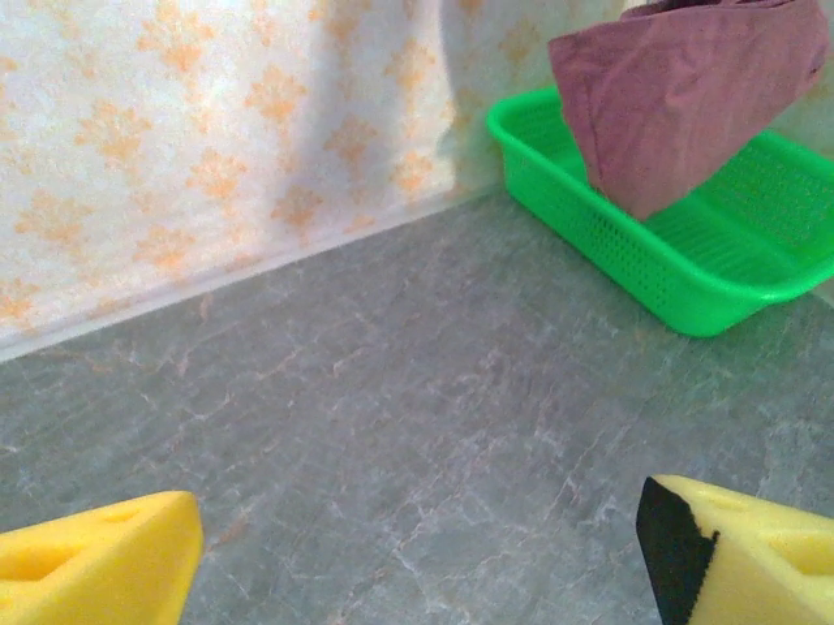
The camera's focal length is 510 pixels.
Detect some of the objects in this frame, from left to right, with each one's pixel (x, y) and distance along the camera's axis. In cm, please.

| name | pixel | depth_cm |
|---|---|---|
| mauve cloth | [657, 98] | 38.7 |
| green plastic basket | [759, 233] | 57.7 |

